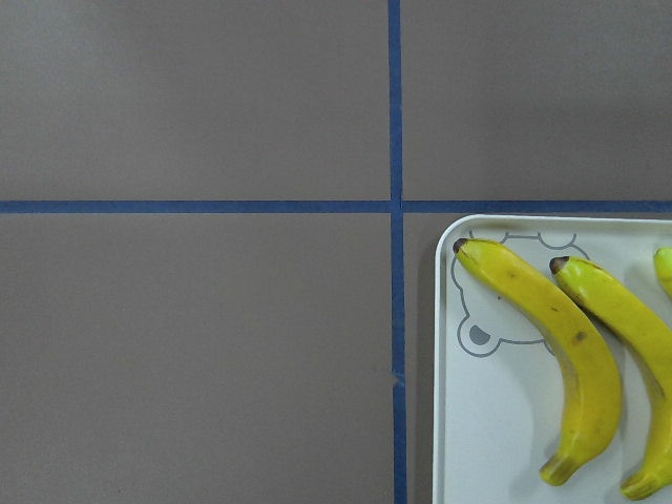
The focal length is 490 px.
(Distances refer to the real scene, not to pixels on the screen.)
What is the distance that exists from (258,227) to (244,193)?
29 mm

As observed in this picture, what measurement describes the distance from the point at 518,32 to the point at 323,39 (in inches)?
6.23

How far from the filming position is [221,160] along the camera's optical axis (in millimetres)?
388

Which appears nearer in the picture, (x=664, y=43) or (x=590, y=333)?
(x=590, y=333)

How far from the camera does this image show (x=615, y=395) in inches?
13.94

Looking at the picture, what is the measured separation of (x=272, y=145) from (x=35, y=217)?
0.639 ft

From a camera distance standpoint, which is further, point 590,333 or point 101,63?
point 101,63

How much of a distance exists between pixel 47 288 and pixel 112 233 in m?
0.066

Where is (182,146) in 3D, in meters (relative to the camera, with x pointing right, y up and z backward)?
(-0.122, 0.086, -0.388)

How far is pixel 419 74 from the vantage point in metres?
0.394

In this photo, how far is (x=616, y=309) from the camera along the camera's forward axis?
13.99 inches

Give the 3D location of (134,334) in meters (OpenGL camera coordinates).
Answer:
(-0.157, -0.062, -0.379)

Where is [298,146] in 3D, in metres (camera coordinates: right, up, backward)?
(-0.030, 0.086, -0.389)

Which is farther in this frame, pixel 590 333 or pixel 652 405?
pixel 652 405

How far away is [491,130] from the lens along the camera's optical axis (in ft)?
1.290

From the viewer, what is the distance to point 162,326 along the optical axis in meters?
0.380

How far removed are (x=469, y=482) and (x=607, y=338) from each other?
0.516 ft

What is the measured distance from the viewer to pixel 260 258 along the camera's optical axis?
0.384 m

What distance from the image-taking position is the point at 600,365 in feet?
1.157

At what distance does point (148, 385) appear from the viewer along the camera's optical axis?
377 millimetres

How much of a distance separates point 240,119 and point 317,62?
0.252ft
